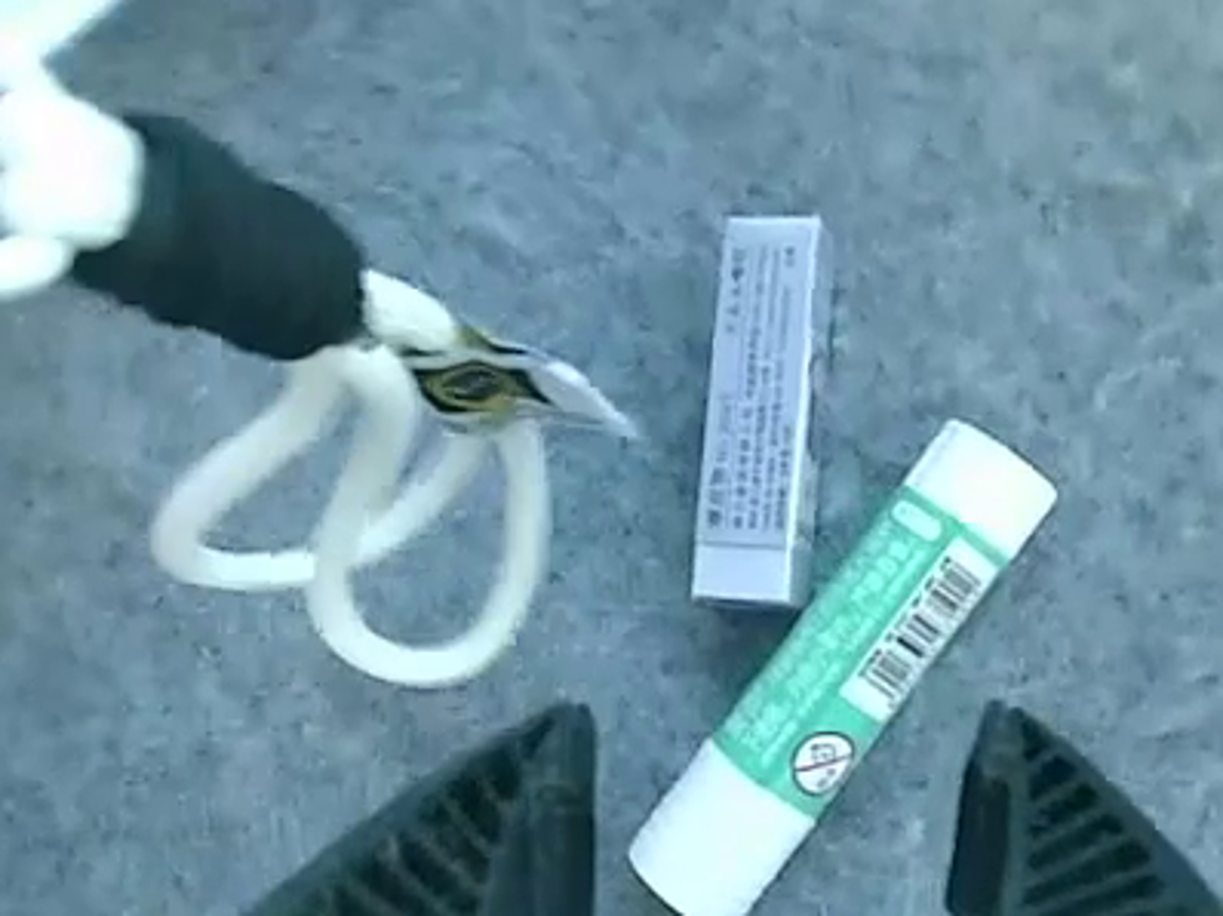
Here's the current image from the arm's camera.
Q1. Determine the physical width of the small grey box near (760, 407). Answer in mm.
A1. 16mm

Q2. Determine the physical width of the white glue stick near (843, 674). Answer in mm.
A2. 19mm

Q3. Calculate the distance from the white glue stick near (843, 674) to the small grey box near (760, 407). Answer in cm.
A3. 4.3cm

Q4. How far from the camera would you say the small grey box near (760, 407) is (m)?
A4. 0.212m

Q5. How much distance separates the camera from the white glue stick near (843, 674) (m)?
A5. 0.202m

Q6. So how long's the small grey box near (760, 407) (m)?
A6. 0.061m

